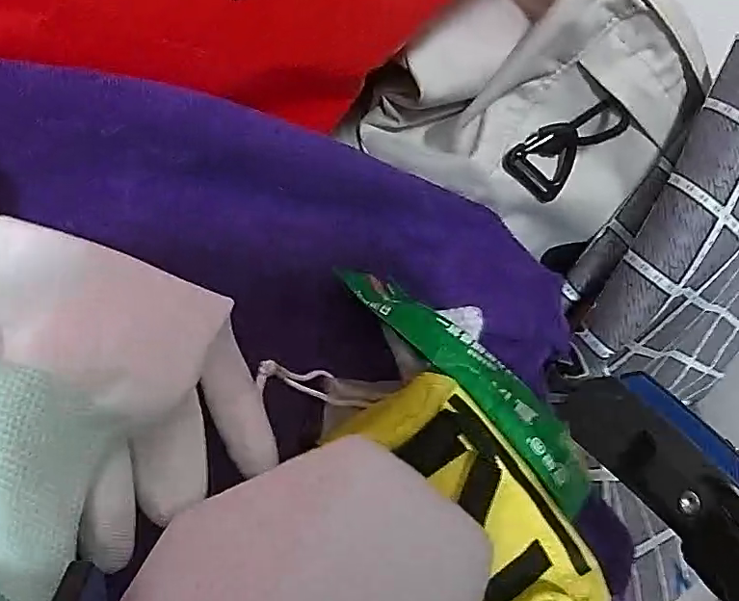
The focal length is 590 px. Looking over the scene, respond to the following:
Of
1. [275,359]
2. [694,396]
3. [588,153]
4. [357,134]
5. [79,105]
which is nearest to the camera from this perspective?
[79,105]

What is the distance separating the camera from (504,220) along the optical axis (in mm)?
286

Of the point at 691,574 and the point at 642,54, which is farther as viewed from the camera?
the point at 691,574

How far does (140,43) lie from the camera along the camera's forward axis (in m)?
0.174

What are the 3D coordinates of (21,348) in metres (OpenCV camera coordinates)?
(-0.078, 0.009, 0.117)

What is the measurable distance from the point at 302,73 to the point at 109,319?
12.0cm

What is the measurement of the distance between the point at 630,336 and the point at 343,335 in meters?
0.138

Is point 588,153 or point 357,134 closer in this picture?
point 588,153

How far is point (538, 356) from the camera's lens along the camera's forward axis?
254 millimetres

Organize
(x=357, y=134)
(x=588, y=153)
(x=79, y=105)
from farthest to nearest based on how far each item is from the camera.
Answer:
(x=357, y=134) → (x=588, y=153) → (x=79, y=105)

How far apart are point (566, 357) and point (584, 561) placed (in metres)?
0.104

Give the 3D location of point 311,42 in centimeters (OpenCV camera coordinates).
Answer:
(-1.5, -9.1, 19.5)

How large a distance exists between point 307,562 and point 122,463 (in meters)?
0.075

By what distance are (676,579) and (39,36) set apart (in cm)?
41.5

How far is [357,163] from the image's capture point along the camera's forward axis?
238 mm

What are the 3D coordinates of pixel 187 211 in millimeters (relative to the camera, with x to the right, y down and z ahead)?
(-62, -33, 202)

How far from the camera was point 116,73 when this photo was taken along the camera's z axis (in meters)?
0.180

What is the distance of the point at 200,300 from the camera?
0.166m

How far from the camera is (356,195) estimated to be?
0.242 m

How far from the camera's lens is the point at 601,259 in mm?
282

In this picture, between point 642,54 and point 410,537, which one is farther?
point 642,54

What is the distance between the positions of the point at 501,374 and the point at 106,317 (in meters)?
0.142

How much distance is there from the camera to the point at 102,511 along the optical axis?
4.99 inches
